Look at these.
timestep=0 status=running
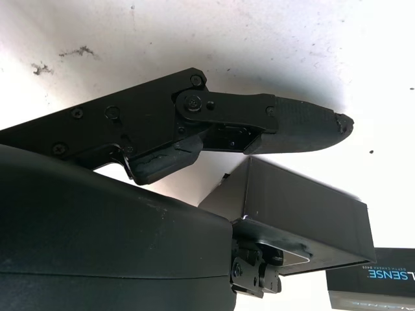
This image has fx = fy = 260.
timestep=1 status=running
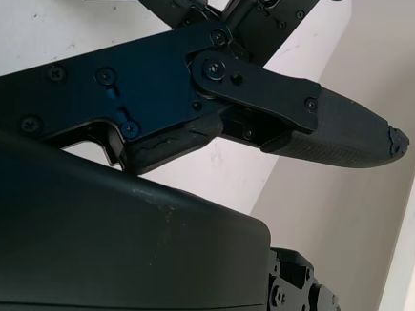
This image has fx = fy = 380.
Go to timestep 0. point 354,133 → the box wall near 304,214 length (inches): 2
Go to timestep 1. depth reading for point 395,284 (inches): 24
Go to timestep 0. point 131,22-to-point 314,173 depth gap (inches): 2
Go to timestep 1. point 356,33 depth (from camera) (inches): 47
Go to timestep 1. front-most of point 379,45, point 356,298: point 356,298
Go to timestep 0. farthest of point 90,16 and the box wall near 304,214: box wall near 304,214
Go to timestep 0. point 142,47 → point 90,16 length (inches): 1
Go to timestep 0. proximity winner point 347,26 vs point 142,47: point 347,26
